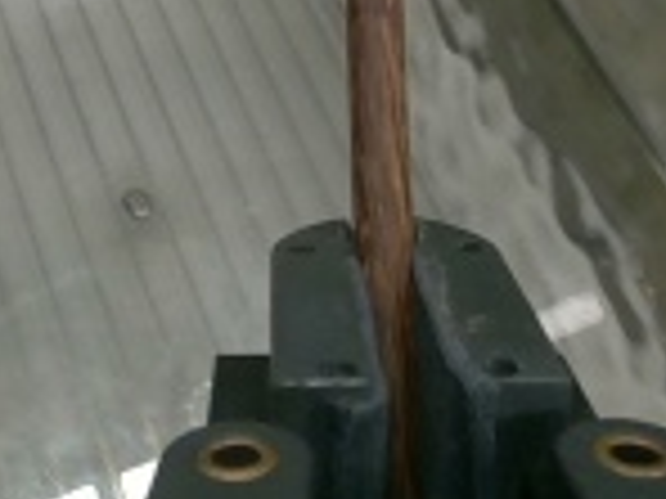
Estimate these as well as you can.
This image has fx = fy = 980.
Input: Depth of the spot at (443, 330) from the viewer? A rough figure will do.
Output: 9 centimeters
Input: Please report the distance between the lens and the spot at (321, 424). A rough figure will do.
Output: 8 centimeters
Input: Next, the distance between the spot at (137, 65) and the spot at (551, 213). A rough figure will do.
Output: 11 centimeters
